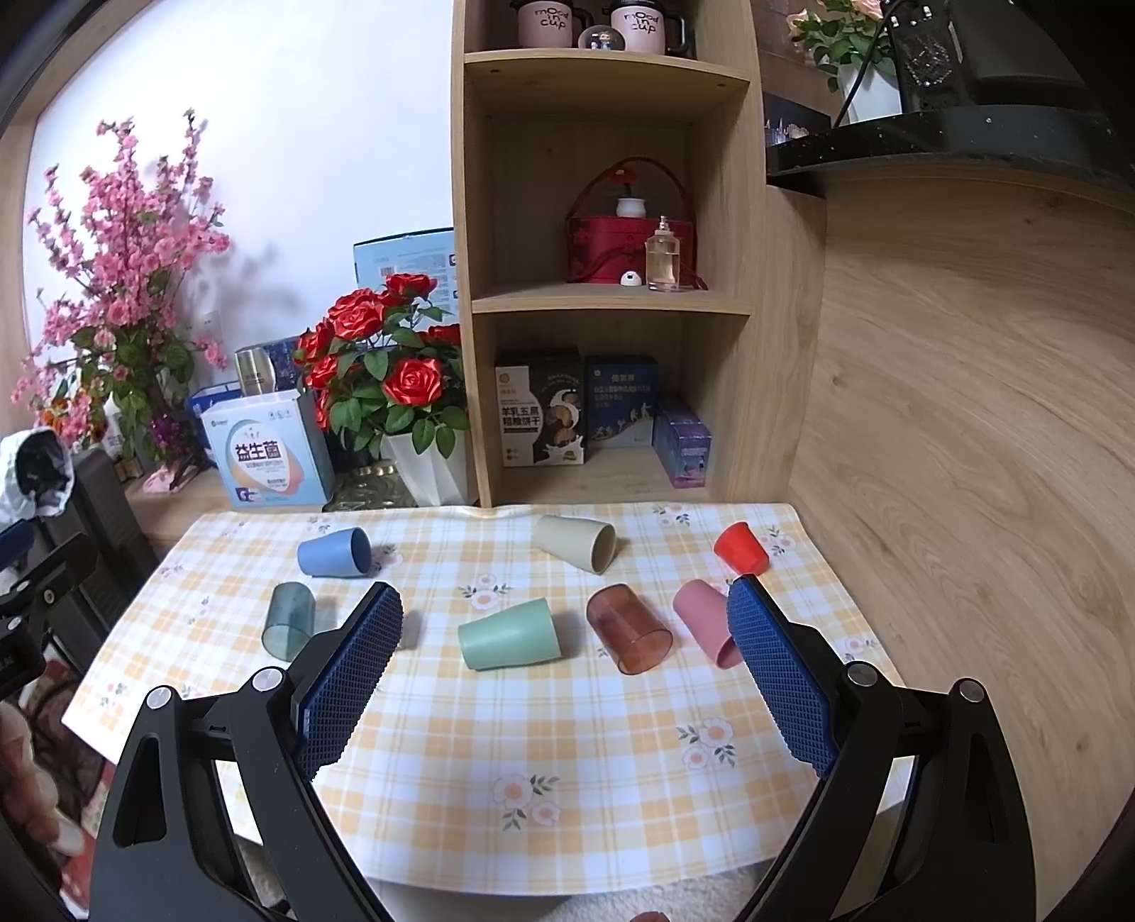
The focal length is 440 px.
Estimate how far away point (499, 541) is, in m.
0.671
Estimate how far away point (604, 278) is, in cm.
73.1
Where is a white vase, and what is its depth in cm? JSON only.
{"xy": [435, 481], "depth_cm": 71.0}
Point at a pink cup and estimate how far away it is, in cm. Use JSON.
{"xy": [699, 603], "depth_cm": 47.8}
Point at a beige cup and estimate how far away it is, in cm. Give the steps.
Position in the image: (585, 542)
Edges: (535, 527), (614, 552)
Size in the image = sqrt((614 - 535)^2 + (552 - 527)^2) = 83 px
True size: about 11.9 cm
Distance from the camera = focal length * true size / size in the image = 440 * 11.9 / 83 = 63.1 cm
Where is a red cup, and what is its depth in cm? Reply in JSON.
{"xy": [738, 545], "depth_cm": 57.3}
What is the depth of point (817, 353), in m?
0.601
